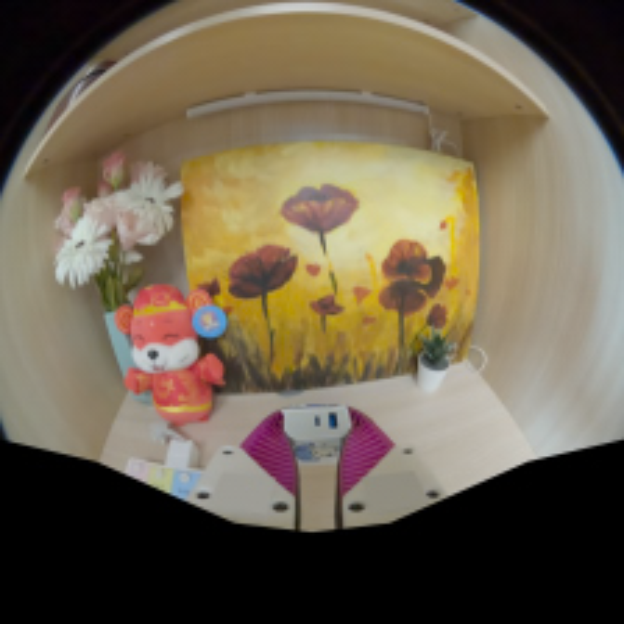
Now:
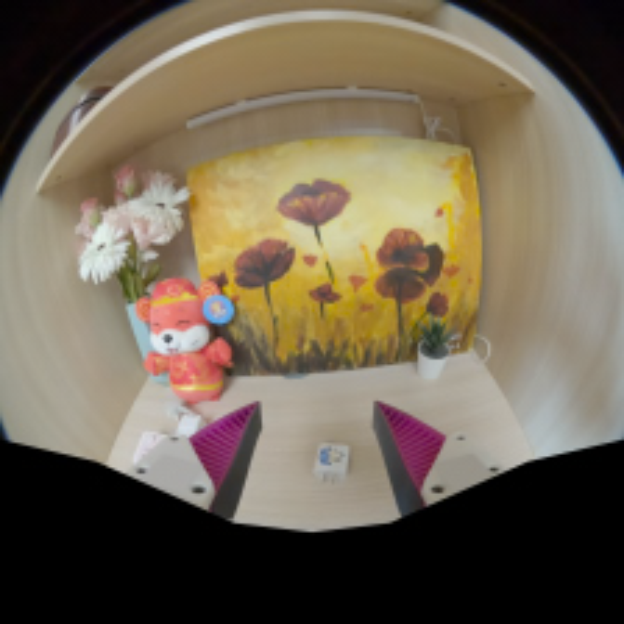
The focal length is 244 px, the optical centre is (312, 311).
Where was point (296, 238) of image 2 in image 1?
[300, 245]
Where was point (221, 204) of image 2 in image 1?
[217, 204]
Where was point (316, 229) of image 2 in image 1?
[321, 237]
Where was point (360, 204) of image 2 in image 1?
[368, 213]
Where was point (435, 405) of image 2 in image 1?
[439, 416]
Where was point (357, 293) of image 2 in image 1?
[360, 305]
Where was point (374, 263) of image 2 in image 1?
[379, 274]
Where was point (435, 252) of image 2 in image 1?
[438, 264]
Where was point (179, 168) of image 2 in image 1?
[171, 161]
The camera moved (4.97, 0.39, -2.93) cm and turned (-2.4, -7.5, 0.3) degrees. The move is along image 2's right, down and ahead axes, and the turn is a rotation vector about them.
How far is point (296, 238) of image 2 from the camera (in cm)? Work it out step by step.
In image 1: (300, 245)
Lens distortion: small
Without the rotation = (300, 245) rotated by (2.4, 7.5, -0.3) degrees = (332, 234)
Parallax in x = 332 - 296 = 36 px
Pixels from centre = 332 - 312 = 20 px
Depth = (focal length × move right - pixels from centre × move ahead) / parallax = (244 × 4.97 - 20 × (-2.93)) / 36 = (1212.68 - (-58.6)) / 36 = 1271.28 / 36 = 35.3 cm
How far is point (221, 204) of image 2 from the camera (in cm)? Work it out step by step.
In image 1: (217, 204)
Lens distortion: too large to triangulate
Depth ≈ 34.7 cm
